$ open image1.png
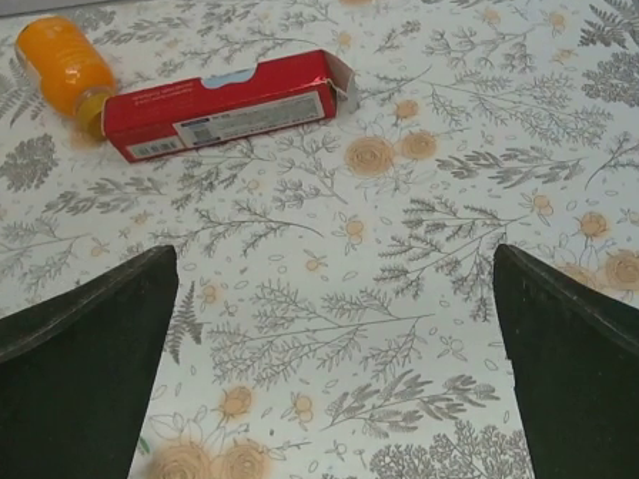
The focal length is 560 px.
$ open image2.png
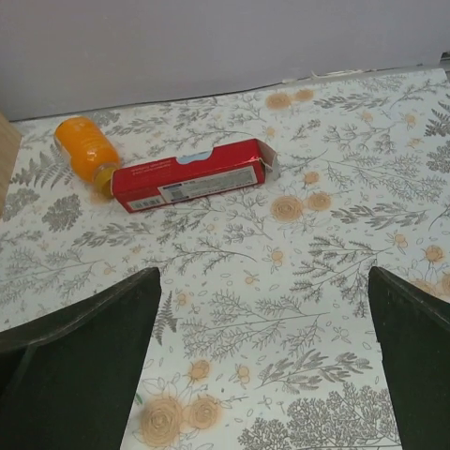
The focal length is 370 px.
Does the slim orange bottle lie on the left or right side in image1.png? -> Left
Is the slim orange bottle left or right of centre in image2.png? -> Left
